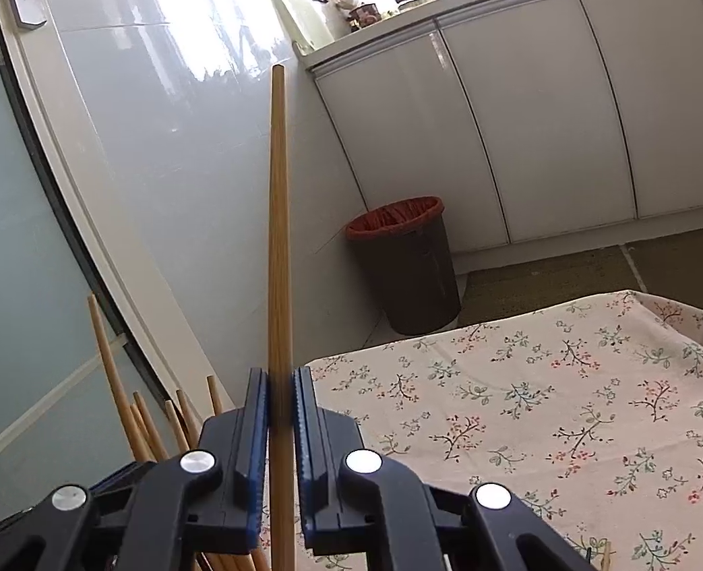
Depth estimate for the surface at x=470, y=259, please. around 122.1 cm
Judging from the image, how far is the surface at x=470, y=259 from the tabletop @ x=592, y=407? around 91.8 cm
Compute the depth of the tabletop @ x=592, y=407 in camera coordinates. around 33.2 cm
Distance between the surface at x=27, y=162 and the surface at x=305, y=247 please around 66.2 cm
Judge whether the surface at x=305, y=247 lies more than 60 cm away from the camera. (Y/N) Y
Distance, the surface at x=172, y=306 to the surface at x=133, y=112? around 34.3 cm
